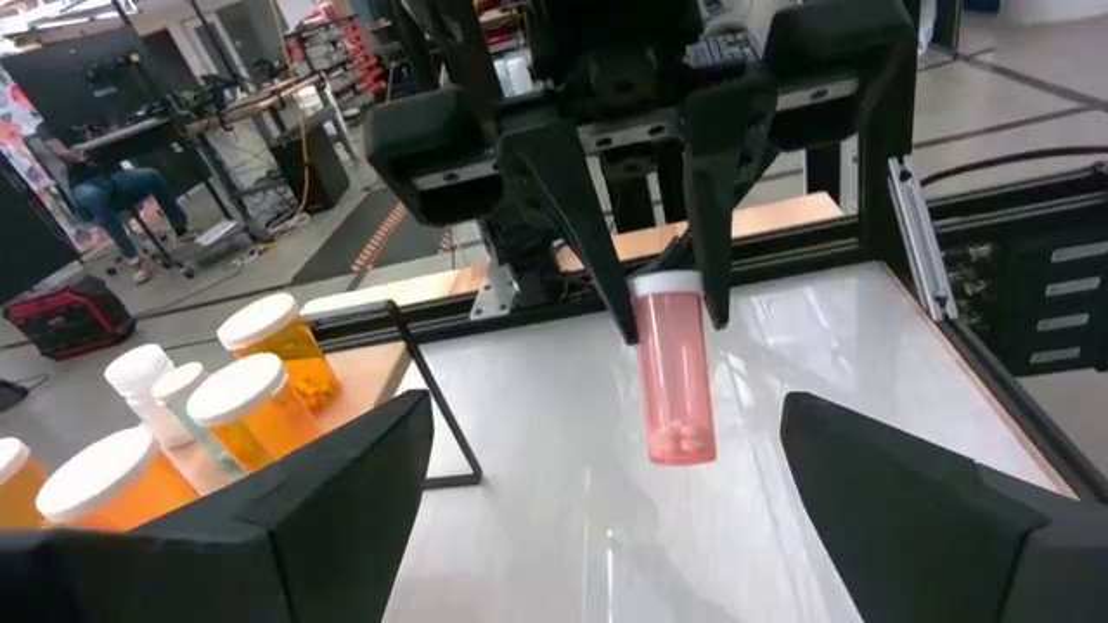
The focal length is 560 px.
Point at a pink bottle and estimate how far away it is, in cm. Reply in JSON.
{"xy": [674, 390], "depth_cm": 18.1}
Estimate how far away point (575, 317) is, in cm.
63.1
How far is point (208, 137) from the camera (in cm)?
389.6
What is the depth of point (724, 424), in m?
0.449
